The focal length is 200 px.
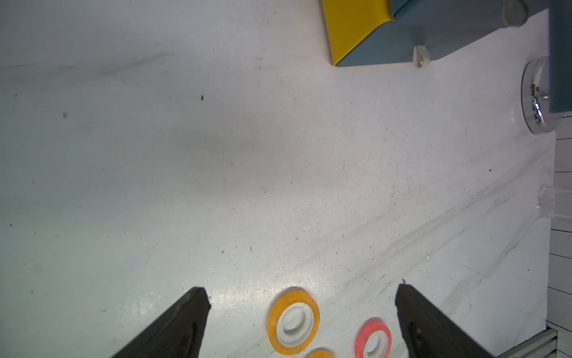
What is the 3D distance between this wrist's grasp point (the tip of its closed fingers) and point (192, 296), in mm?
45

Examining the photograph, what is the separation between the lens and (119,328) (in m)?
0.15

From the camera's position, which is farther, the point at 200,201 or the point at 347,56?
the point at 347,56

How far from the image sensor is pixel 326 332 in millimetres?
224

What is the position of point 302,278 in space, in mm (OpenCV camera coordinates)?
(10, 96, 209)

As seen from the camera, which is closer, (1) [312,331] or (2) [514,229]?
(1) [312,331]

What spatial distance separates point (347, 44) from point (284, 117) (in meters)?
0.09

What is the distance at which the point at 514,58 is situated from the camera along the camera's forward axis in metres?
0.39

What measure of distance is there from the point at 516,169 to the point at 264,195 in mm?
537

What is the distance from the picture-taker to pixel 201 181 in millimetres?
167

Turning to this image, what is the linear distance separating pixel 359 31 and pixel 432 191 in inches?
9.32

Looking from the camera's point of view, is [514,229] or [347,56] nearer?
[347,56]

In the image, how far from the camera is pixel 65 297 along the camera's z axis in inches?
5.27

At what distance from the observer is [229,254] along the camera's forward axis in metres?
0.18

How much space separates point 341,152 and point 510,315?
0.53 m

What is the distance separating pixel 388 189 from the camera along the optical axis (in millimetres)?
258

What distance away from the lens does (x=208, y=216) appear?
0.17 meters

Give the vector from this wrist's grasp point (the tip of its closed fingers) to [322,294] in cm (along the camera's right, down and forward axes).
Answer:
(3.2, 6.7, 12.5)

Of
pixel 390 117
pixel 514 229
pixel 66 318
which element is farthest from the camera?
pixel 514 229

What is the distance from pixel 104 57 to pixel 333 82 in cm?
19.4

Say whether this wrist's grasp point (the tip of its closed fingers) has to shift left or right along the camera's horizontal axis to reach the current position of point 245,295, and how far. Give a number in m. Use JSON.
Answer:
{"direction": "left", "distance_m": 0.045}

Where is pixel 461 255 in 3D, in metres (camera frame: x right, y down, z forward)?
(0.281, 0.119, 0.335)

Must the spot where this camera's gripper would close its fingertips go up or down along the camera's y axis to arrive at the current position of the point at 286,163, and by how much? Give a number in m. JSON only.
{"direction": "up", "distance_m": 0.065}

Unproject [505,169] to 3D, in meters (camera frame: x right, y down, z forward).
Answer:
(0.413, -0.019, 0.390)

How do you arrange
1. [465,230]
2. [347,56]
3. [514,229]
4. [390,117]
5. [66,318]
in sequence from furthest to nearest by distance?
[514,229], [465,230], [390,117], [347,56], [66,318]

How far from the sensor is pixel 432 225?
0.981 feet

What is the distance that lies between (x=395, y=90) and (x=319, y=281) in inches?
9.42
